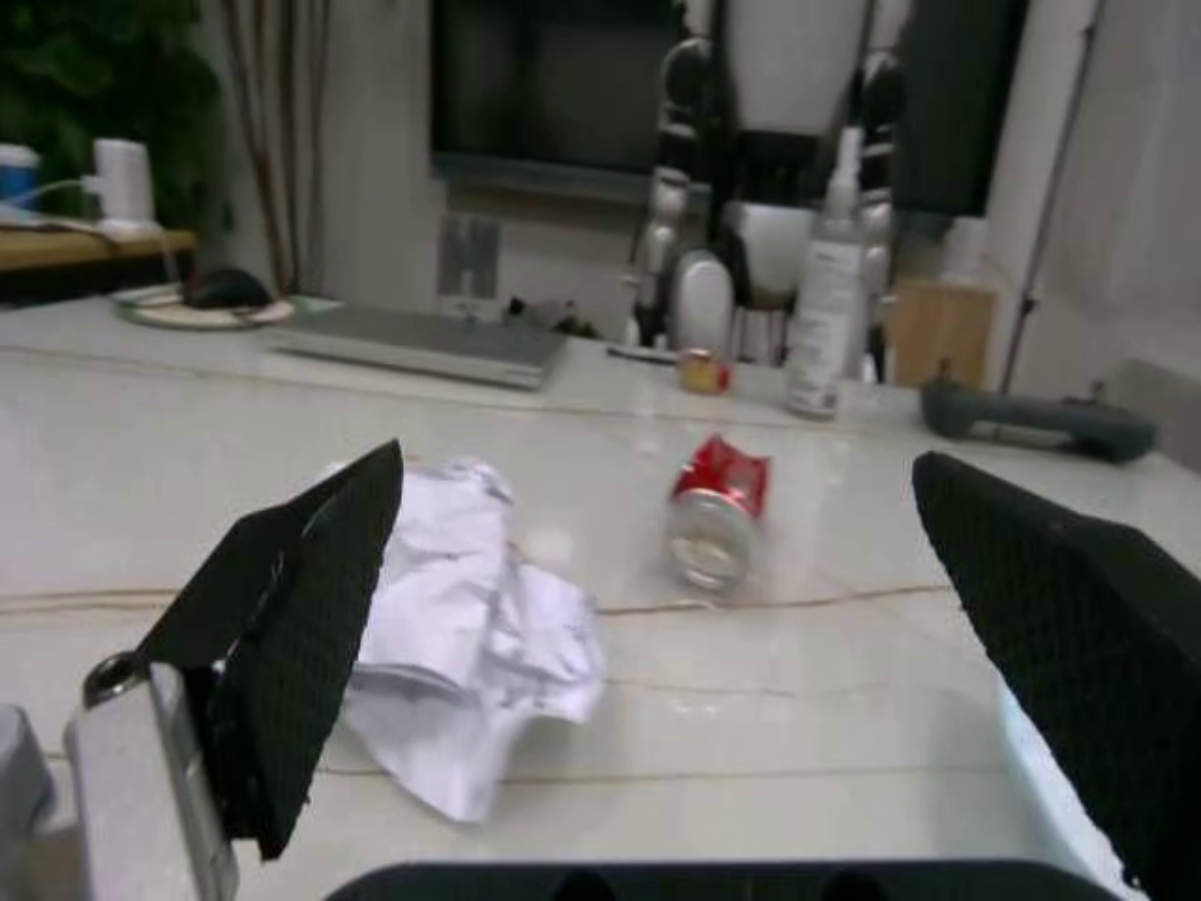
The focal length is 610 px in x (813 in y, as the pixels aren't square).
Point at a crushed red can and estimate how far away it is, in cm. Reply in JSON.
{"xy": [719, 496], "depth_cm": 31.4}
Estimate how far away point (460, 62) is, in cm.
216.4
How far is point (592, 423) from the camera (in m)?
0.559
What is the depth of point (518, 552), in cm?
36.3
